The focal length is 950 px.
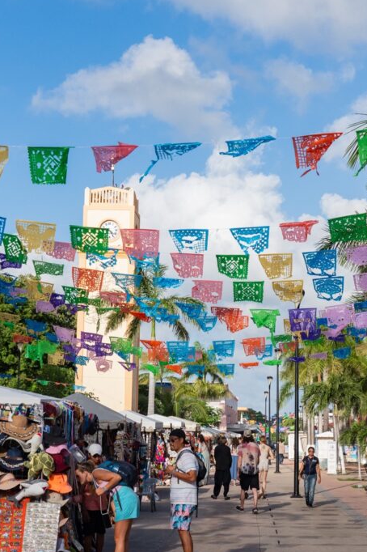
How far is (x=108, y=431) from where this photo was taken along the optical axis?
2541 centimetres

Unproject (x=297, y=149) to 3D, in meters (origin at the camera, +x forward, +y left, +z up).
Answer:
(14.19, -1.72, 1.90)

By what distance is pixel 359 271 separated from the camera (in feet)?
89.9

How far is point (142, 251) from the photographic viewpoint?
20054 millimetres

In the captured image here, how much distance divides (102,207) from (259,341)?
1883 inches

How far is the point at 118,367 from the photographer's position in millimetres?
78776

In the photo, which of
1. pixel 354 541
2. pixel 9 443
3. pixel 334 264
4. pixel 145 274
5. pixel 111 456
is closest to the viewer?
pixel 9 443

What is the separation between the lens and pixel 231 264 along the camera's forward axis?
1904cm

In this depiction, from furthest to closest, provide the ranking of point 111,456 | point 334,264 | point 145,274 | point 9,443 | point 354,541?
point 145,274 > point 111,456 > point 334,264 > point 354,541 > point 9,443

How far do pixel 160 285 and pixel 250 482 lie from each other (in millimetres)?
5391

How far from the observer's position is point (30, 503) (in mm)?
11412

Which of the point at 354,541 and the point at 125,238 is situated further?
the point at 125,238

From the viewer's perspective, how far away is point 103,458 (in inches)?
577

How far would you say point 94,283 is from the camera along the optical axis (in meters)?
24.1

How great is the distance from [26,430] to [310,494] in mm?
14352

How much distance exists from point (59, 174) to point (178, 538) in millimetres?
6753

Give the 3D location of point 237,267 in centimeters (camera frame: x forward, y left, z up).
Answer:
(1912, -109, 17)

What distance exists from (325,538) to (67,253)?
25.1 ft

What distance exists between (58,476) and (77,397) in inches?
314

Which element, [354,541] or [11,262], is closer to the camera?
[354,541]

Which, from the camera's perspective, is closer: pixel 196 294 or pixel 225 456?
pixel 196 294

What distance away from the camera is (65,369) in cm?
5199

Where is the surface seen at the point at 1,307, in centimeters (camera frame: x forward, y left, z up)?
(3554, 677, -116)
